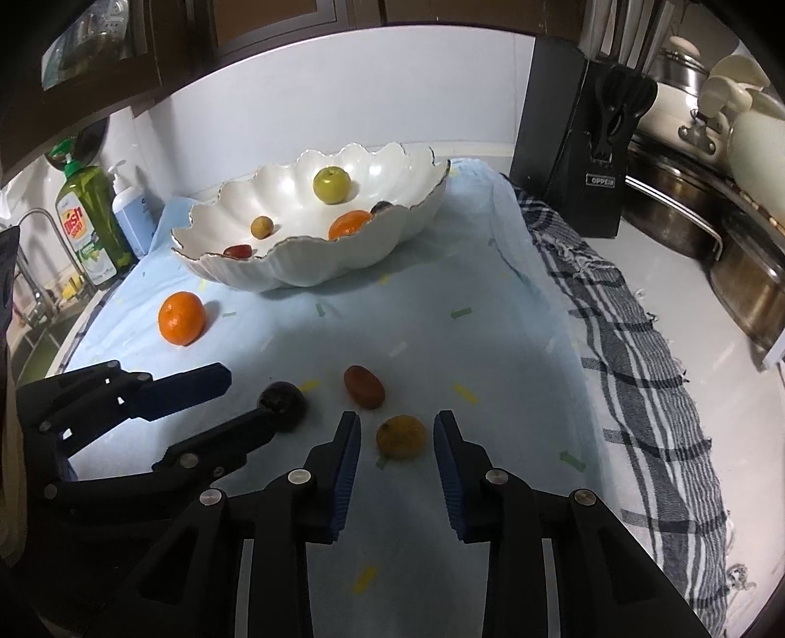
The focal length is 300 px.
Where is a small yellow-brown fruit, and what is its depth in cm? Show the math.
Pixel: (401, 437)
Edge pixels: (401, 414), (401, 461)
Size in pixels = 461 - 414 = 47 px
Physical size ≈ 2.2 cm
Distance = focal length · physical size / size in pixels = 300 · 2.2 / 47 = 14.0 cm
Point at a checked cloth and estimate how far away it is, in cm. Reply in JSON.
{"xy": [638, 368], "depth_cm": 15.9}
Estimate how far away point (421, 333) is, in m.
0.192
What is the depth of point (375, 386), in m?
0.160
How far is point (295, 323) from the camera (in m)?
0.213
